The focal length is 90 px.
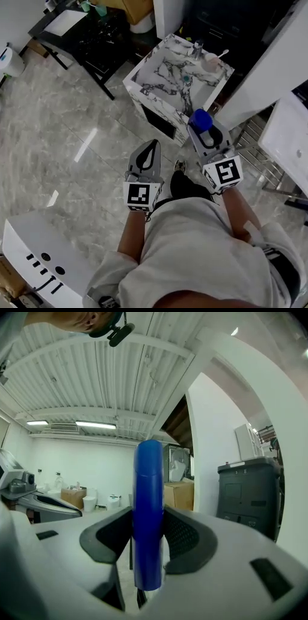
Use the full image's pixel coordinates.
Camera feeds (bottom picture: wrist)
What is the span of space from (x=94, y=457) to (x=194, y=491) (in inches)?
132.09

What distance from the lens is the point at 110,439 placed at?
9.567 feet

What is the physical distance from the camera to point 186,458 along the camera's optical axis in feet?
6.400

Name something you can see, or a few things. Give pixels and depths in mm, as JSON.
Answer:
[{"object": "bottle", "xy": [149, 492], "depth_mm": 81}]

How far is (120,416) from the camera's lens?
200.6 centimetres

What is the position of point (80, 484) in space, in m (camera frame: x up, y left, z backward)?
(-0.690, 2.628, -2.703)

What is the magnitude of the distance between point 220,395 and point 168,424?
1.512 meters

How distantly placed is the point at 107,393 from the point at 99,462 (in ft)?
7.605

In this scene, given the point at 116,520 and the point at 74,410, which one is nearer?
the point at 116,520

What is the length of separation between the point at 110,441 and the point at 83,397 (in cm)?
164.8

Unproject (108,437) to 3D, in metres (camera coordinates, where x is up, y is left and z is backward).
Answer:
(1.060, 1.683, -3.053)

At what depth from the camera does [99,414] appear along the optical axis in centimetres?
186.1

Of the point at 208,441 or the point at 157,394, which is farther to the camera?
the point at 157,394

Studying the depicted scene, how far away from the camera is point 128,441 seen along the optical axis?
3.115 meters

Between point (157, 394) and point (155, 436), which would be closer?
point (157, 394)

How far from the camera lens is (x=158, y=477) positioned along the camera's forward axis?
85mm

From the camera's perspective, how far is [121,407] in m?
1.936

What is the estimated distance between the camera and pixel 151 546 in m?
0.074
